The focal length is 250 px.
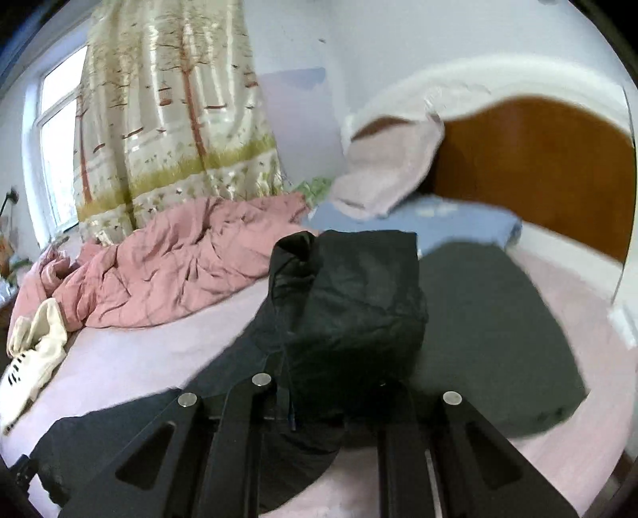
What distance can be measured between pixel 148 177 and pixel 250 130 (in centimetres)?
55.9

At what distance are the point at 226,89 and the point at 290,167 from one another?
1.852ft

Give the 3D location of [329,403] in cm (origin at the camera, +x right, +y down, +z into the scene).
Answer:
(0.4, 4.7, 7.6)

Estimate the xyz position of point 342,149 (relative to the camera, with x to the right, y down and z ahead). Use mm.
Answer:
(139, -676, 1285)

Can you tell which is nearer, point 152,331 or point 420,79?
point 152,331

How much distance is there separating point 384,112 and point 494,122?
539 millimetres

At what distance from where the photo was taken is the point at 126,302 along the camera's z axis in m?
0.524

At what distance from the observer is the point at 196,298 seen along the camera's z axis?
520 mm

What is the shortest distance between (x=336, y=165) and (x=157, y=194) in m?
0.979

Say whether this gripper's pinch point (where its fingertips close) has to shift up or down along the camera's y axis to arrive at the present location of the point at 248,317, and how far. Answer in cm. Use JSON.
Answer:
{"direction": "down", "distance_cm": 6.4}

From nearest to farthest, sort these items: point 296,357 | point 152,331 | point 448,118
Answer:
point 296,357 → point 152,331 → point 448,118

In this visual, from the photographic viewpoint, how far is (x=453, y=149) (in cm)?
60.2

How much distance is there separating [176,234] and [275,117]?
841 millimetres

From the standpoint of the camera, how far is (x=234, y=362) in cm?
21.0

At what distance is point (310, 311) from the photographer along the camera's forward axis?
7.2 cm

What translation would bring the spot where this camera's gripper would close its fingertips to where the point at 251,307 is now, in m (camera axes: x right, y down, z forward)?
(-0.144, 0.047, 0.377)

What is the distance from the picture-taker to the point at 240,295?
1.811 feet

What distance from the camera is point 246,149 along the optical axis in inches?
41.91

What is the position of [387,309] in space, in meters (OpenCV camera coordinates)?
(0.020, 0.012, 0.069)

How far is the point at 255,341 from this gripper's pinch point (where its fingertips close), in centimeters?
11.2

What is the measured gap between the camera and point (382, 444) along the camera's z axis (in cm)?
5.4

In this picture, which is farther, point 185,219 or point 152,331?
point 185,219

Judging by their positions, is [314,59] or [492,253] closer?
[492,253]

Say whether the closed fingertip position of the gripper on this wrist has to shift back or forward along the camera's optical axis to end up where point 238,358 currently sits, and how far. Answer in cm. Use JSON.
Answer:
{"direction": "forward", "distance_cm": 8.4}

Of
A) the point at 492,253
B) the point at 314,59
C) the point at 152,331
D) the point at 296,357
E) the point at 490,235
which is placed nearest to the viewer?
the point at 296,357

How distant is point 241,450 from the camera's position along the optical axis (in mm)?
48

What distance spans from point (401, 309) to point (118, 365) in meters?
0.592
